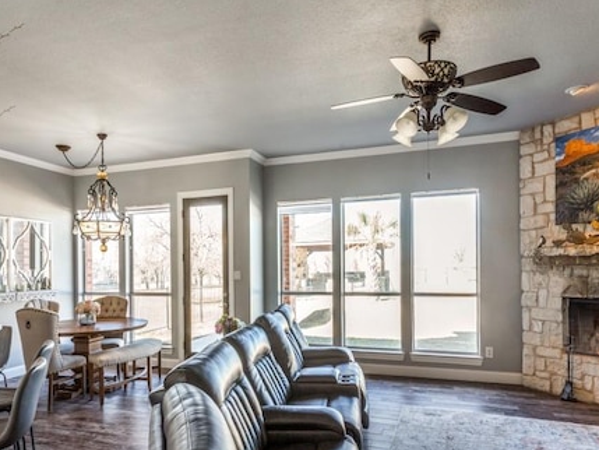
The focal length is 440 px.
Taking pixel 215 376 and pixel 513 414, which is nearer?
pixel 215 376

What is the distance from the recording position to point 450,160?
5535 millimetres

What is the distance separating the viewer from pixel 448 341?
17.8ft

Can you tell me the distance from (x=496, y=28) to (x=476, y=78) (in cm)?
45

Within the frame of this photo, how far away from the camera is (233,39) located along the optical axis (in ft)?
9.82

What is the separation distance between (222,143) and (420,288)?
3.02 meters

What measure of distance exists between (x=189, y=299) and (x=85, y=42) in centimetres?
372

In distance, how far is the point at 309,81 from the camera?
371cm

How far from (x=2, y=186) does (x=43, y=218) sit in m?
0.72

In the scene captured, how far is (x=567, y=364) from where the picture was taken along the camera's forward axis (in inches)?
184

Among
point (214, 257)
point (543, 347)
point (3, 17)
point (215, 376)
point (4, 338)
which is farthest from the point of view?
point (214, 257)

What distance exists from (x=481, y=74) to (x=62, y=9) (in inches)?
95.9

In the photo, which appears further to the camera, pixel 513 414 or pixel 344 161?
pixel 344 161

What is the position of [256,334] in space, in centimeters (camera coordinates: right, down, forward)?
(-30, 76, 298)

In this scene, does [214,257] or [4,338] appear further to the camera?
[214,257]

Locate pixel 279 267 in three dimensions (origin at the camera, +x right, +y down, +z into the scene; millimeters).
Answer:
(-278, 599, 6054)

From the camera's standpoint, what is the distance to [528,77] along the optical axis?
149 inches

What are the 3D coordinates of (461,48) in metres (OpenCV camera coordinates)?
(1.09, -1.19, 3.21)

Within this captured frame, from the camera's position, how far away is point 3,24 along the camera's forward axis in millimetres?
2683

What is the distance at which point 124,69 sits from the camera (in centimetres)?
334

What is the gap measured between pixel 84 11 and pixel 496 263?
187 inches

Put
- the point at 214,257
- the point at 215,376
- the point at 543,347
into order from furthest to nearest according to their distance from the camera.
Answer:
the point at 214,257 > the point at 543,347 > the point at 215,376

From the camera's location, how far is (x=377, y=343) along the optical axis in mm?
5654
